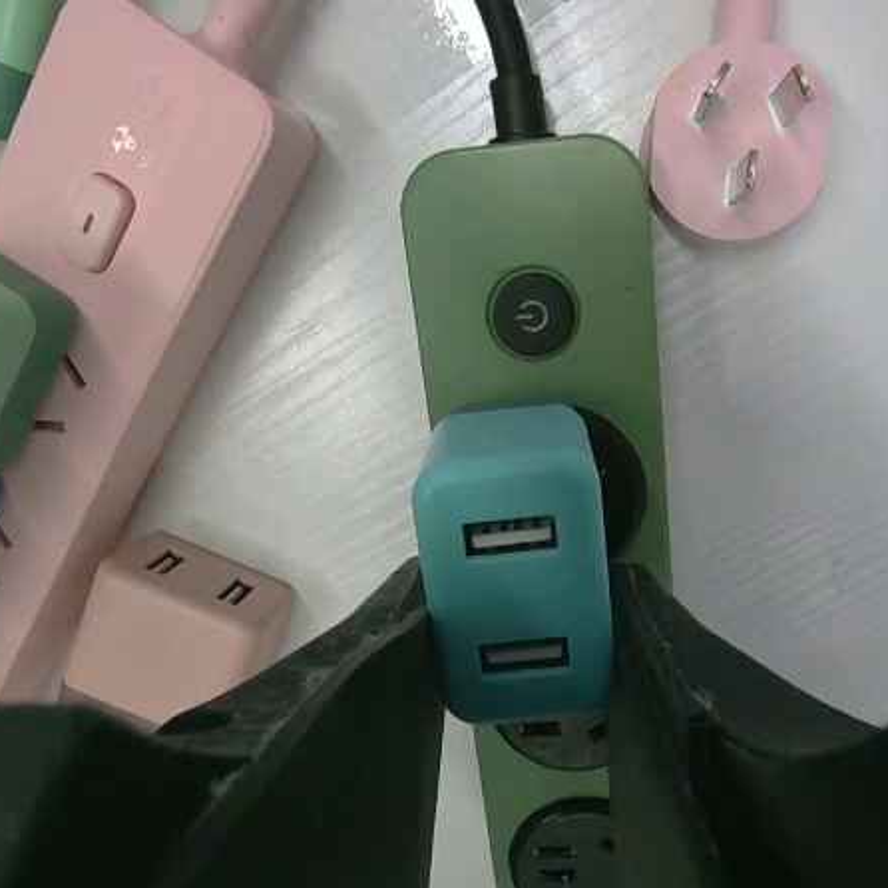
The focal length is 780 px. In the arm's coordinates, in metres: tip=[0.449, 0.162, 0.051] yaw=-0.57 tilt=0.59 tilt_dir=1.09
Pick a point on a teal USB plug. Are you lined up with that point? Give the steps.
Teal USB plug: pixel (508, 492)
Going straight down, the gripper lands at: (539, 504)
Offset right in the picture ~ 0.000 m
Offset up in the picture ~ 0.025 m
Picture right, in the arm's axes = (cos(yaw), sin(yaw)) = (cos(-0.57), sin(-0.57)) = (0.842, -0.540)
Picture up, in the arm's axes = (-sin(yaw), cos(yaw)) = (0.540, 0.842)
Move = offset right * picture right + offset up * picture up = 0.000 * (0.842, -0.540) + 0.025 * (0.540, 0.842) = (0.014, 0.021) m
Goal = tip + move = (0.449, 0.162) + (0.014, 0.021) = (0.463, 0.183) m
Distance to move = sqrt(0.014**2 + 0.021**2) = 0.025 m
Lined up (within 0.02 m)? 0.025 >= 0.02, so no
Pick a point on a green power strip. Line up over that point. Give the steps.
Green power strip: pixel (526, 233)
Going straight down, the gripper lands at: (539, 504)
Offset right in the picture ~ 0.000 m
Offset up in the picture ~ 0.062 m
Picture right, in the arm's axes = (cos(yaw), sin(yaw)) = (cos(-0.57), sin(-0.57)) = (0.842, -0.540)
Picture up, in the arm's axes = (-sin(yaw), cos(yaw)) = (0.540, 0.842)
Move = offset right * picture right + offset up * picture up = 0.000 * (0.842, -0.540) + 0.062 * (0.540, 0.842) = (0.033, 0.052) m
Goal = tip + move = (0.449, 0.162) + (0.033, 0.052) = (0.482, 0.214) m
Distance to move = sqrt(0.033**2 + 0.052**2) = 0.062 m
Lined up before moving (within 0.02 m)? 0.062 >= 0.02, so no
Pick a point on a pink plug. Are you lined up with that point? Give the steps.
Pink plug: pixel (737, 124)
Going straight down, the gripper lands at: (539, 504)
Offset right in the picture ~ 0.038 m
Offset up in the picture ~ 0.081 m
Picture right, in the arm's axes = (cos(yaw), sin(yaw)) = (cos(-0.57), sin(-0.57)) = (0.842, -0.540)
Picture up, in the arm's axes = (-sin(yaw), cos(yaw)) = (0.540, 0.842)
Move = offset right * picture right + offset up * picture up = 0.038 * (0.842, -0.540) + 0.081 * (0.540, 0.842) = (0.076, 0.048) m
Goal = tip + move = (0.449, 0.162) + (0.076, 0.048) = (0.525, 0.210) m
Distance to move = sqrt(0.076**2 + 0.048**2) = 0.090 m
Lined up (within 0.02 m)? 0.090 >= 0.02, so no
